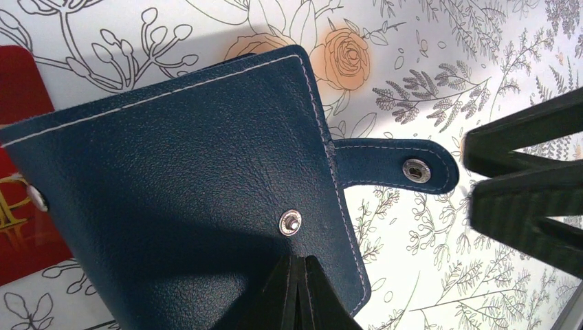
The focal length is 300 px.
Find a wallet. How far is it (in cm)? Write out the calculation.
Pixel: (166, 168)
Endpoints: (71, 251), (438, 145)
Size in the image = sqrt((438 - 71)^2 + (251 - 145)^2) = 382 px
Actual size ≈ 10.0 cm
Depth = focal length * actual size / size in the image = 300 * 10.0 / 382 = 7.9 cm
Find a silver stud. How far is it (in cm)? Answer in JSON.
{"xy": [37, 199], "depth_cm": 6.4}
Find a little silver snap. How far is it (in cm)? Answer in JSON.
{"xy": [416, 168], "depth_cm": 9.4}
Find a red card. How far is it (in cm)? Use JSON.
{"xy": [33, 247], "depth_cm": 7.4}
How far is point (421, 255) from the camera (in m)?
0.162
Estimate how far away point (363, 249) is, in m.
0.137
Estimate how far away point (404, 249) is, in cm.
15.4
